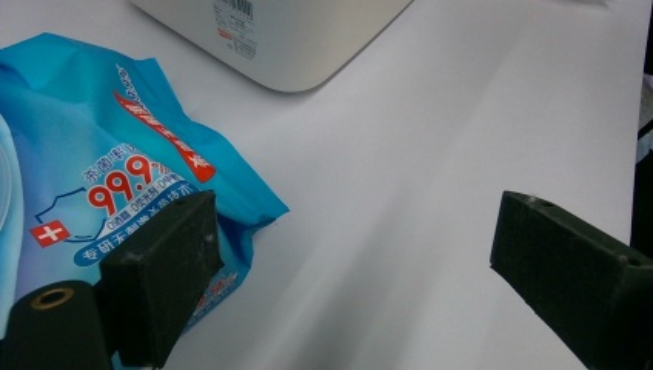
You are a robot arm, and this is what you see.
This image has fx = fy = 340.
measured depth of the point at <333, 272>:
17 cm
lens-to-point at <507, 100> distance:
25 cm
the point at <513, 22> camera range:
30 cm
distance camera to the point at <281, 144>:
20 cm
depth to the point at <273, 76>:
19 cm
